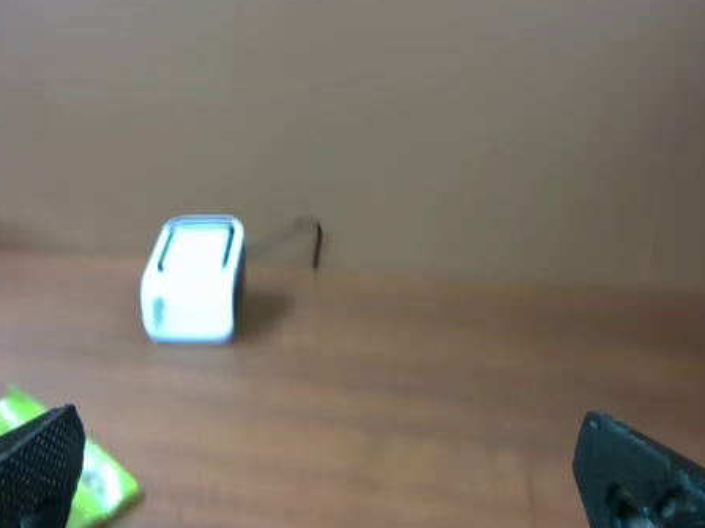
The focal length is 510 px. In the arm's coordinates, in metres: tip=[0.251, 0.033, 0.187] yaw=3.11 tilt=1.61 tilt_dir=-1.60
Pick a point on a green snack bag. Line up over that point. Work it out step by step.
Green snack bag: at (108, 490)
Where the gripper would land: below the picture
Error right in the picture ≈ -0.144 m
Error up in the picture ≈ 0.163 m
Picture right, in the arm's axes = (cos(yaw), sin(yaw)) = (cos(3.11), sin(3.11)) = (-1.000, 0.032)
Picture up, in the arm's axes = (-sin(yaw), cos(yaw)) = (-0.032, -1.000)
Move = error right × picture right + error up × picture up = -0.144 × (-1.000, 0.032) + 0.163 × (-0.032, -1.000) = (0.139, -0.168) m
Goal = tip + move = (0.251, 0.033) + (0.139, -0.168) = (0.390, -0.135) m
Length of the move = √(0.139² + (-0.168)²) = 0.218 m
Lined up already (within 0.02 m)? 0.218 ≥ 0.02, so no
